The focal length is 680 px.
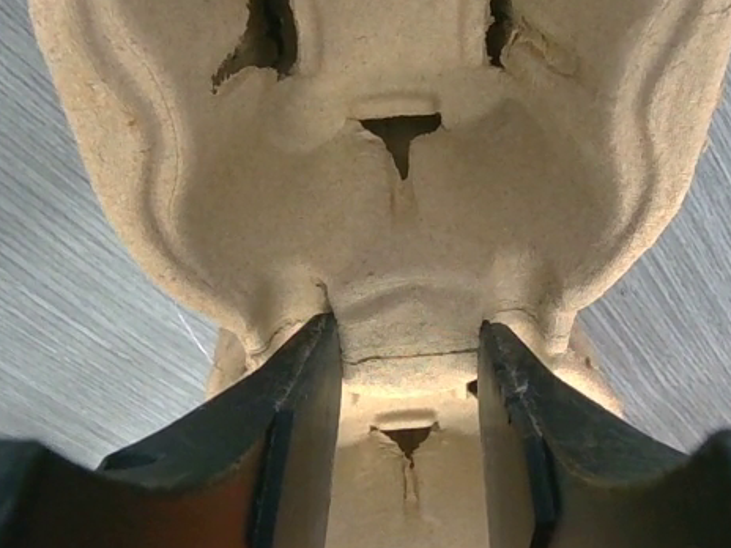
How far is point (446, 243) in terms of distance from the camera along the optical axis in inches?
5.48

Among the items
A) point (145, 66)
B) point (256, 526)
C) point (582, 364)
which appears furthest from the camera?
point (582, 364)

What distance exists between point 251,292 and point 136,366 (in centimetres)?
15.6

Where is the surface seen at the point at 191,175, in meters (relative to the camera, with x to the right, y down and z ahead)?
(-0.030, -0.017, 0.120)

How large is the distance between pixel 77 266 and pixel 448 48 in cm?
16.1

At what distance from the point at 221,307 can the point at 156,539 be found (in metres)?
0.084

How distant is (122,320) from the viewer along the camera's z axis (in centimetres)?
25.8

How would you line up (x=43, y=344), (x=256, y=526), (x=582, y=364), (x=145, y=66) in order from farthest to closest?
(x=43, y=344), (x=582, y=364), (x=145, y=66), (x=256, y=526)

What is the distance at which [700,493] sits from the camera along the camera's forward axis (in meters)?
0.040

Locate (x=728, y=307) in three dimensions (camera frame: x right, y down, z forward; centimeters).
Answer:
(15.0, 1.4, 27.1)

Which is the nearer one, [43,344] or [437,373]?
[437,373]

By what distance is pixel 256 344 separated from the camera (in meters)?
0.139

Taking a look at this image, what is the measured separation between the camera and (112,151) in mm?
111

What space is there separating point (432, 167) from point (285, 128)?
0.033 meters

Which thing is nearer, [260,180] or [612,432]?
[612,432]

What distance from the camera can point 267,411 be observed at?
94 millimetres

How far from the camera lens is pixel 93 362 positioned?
0.270 meters

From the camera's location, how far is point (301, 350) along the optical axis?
12.3 centimetres

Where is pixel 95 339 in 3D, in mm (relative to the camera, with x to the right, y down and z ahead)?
(-100, 24, 263)

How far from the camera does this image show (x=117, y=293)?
25.1 cm

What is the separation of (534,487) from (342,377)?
0.246ft

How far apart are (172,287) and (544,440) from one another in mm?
76

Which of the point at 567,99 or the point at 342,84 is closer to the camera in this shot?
the point at 567,99
